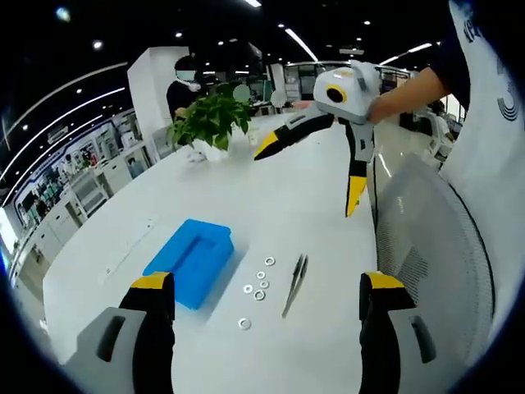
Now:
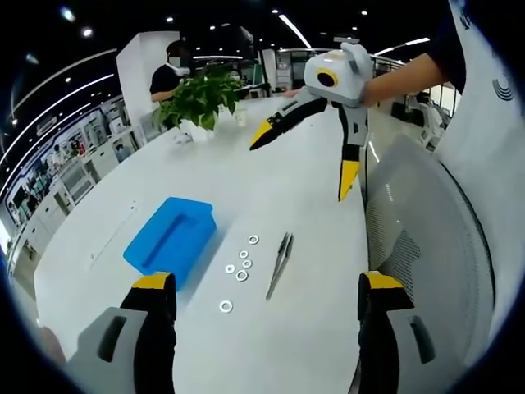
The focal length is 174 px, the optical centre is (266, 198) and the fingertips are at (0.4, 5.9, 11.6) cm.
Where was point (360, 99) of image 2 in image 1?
[367, 116]
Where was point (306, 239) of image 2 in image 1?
[319, 259]
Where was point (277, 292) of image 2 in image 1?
[292, 310]
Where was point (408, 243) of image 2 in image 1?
[417, 260]
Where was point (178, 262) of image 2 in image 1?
[197, 281]
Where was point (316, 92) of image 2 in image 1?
[324, 108]
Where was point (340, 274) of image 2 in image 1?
[350, 291]
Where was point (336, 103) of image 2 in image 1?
[343, 120]
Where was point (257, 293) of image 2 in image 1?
[273, 311]
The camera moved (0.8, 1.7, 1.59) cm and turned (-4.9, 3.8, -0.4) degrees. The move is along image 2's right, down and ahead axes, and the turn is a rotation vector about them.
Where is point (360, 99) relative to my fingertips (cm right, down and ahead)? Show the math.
In image 1: (367, 116)
Lens distortion: too large to triangulate
Depth ≈ 17.2 cm
Right of the camera ≈ 12.1 cm
Down from the camera ≈ -12.6 cm
Offset = (right, down, depth) − fingertips = (12.1, -12.6, 17.2) − (0.4, 5.9, 11.6) = (11.7, -18.5, 5.6) cm
Is that point where the fingertips would close? no
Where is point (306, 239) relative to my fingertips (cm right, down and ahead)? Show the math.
In image 1: (319, 259)
Lens distortion: small
Without the rotation = (319, 259) rotated by (4.9, -3.8, 0.4) degrees = (305, 242)
Parallax in y = 242 − 239 = 3 px, too small to triangulate
Depth ≈ 28.6 cm
Right of the camera ≈ 6.9 cm
Down from the camera ≈ 7.0 cm
Offset = (right, down, depth) − fingertips = (6.9, 7.0, 28.6) − (0.4, 5.9, 11.6) = (6.5, 1.1, 17.0) cm
Is that point where the fingertips would close? no
